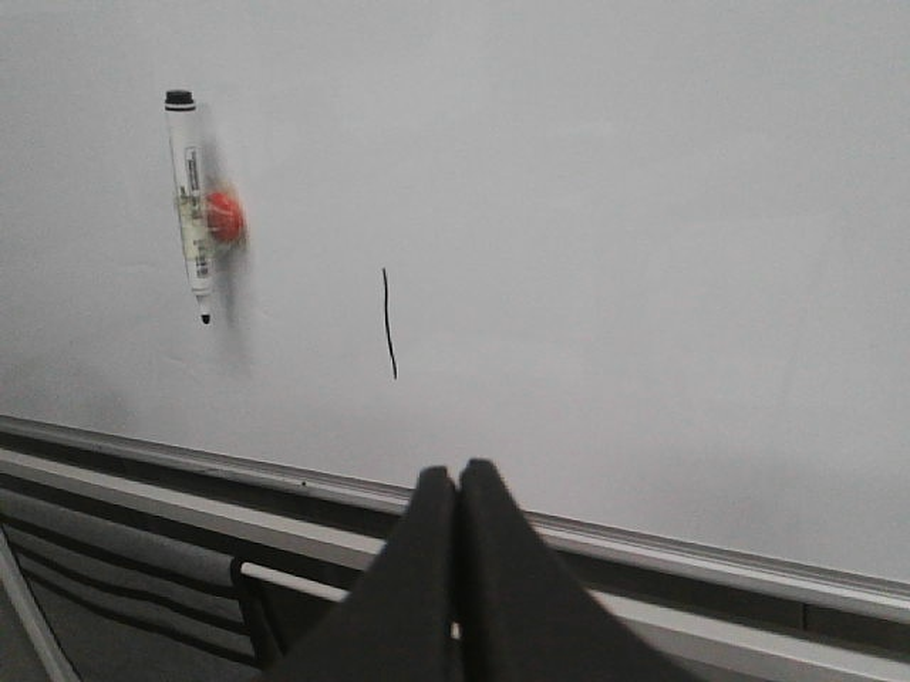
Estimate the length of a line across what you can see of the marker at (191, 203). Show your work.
Physical size ~ 14.2 cm
Endpoints: (179, 90), (204, 322)
Apparent size = sqrt((204 - 179)**2 + (322 - 90)**2) = 233 px
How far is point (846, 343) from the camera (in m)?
0.278
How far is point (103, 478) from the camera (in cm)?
63.2
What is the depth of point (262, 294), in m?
0.430
